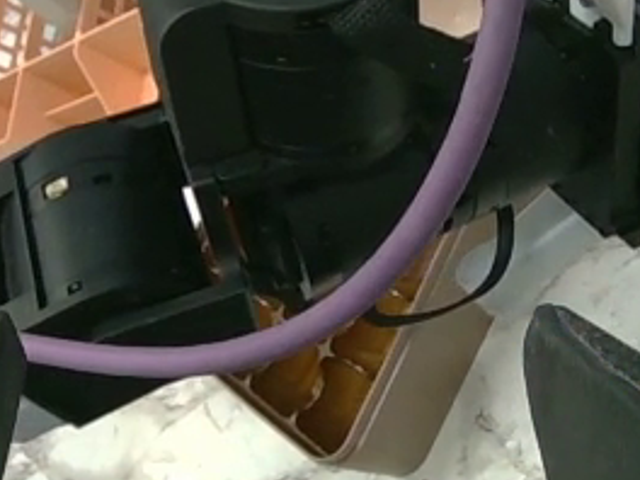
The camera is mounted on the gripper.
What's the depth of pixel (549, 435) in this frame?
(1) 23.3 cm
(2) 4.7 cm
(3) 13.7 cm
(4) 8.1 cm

3

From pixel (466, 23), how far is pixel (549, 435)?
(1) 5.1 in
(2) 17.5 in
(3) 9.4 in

2

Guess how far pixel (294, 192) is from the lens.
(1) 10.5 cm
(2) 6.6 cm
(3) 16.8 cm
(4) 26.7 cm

4

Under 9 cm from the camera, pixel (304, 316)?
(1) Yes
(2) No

2

